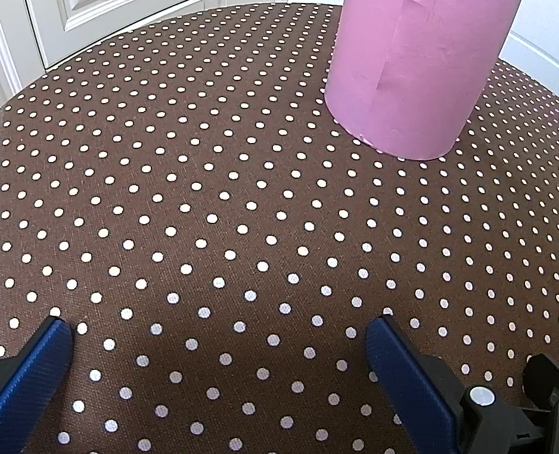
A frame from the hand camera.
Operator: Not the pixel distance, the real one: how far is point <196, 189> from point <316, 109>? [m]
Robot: 0.084 metres
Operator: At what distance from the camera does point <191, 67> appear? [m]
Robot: 0.197 metres
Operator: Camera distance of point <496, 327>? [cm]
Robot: 13.1 centimetres
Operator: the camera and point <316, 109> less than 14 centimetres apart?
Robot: nope
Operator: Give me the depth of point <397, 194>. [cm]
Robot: 16.5 centimetres
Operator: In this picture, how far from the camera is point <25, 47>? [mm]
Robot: 395 millimetres
